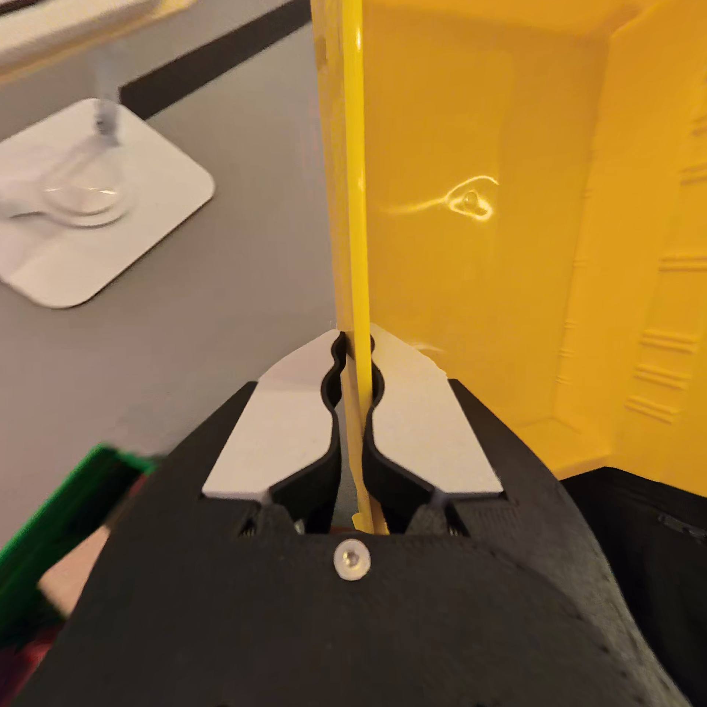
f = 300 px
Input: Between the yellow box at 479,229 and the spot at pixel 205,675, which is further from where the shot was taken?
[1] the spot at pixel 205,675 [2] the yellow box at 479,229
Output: 2
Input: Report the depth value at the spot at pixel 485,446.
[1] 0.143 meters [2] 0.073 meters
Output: 2
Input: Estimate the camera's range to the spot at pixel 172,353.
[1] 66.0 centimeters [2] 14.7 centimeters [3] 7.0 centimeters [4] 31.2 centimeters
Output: 4
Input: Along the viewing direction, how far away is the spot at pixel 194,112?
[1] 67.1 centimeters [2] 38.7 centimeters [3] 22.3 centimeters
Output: 2
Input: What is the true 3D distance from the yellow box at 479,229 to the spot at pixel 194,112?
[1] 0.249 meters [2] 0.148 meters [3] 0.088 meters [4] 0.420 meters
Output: 4
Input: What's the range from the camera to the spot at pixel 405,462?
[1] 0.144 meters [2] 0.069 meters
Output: 2
